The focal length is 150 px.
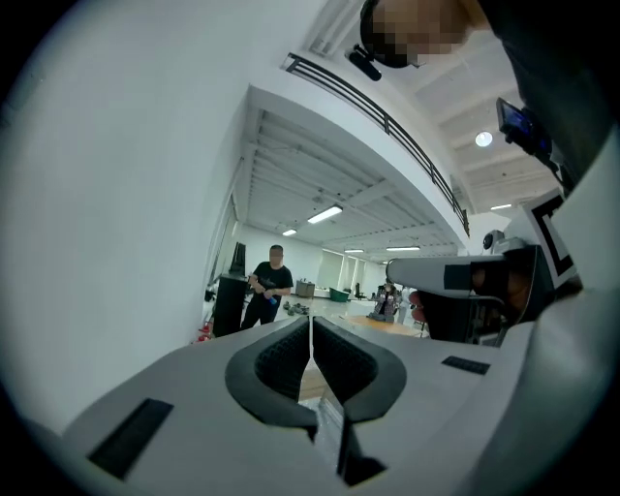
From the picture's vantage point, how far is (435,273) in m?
0.09

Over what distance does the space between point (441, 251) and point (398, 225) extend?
2928mm

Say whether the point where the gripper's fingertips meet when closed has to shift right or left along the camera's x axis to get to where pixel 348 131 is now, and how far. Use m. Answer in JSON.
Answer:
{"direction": "right", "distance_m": 0.345}

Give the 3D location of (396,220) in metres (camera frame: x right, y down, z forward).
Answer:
(2.083, -0.648, 3.165)

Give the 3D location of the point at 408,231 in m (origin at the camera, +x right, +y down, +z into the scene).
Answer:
(2.657, -0.441, 3.485)

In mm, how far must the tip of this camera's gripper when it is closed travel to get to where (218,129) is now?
1219

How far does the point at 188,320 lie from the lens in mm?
1081

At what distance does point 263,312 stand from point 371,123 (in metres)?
2.64

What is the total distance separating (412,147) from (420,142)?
70.2 cm

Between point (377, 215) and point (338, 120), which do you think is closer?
point (338, 120)

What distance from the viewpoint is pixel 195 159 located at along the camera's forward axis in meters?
0.63

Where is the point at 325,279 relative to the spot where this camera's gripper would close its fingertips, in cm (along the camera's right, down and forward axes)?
(72.6, 139.7, 633.7)

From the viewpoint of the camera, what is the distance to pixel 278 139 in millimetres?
1624

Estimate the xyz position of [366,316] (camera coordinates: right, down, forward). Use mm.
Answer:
(1091, 1323, 2539)

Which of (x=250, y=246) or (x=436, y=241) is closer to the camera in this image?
(x=436, y=241)

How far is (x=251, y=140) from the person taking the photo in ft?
4.71

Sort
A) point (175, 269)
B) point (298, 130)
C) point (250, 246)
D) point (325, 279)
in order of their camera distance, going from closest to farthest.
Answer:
point (175, 269) < point (298, 130) < point (250, 246) < point (325, 279)

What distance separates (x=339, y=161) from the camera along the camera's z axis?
6.003 feet

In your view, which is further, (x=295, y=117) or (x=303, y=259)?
(x=303, y=259)

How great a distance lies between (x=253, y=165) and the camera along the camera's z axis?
7.336ft

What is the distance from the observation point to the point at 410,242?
451.6 centimetres

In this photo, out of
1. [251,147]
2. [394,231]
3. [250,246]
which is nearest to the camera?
[251,147]

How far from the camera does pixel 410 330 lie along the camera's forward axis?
1.88 meters

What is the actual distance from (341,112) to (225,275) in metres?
2.51

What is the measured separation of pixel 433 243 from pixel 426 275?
577.8cm

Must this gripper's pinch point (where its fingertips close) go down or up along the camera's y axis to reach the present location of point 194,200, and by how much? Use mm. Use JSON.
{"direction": "up", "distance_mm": 376}

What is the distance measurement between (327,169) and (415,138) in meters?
2.07
